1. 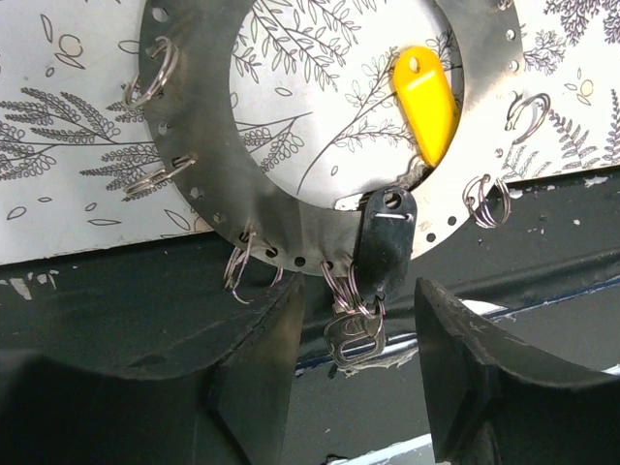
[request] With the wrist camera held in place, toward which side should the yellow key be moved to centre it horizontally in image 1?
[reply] Left
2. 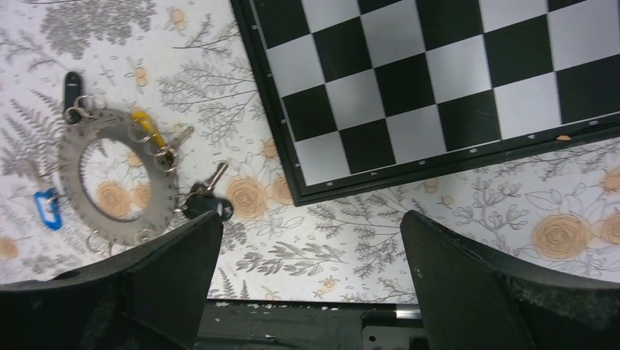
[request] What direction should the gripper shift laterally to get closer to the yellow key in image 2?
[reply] Left
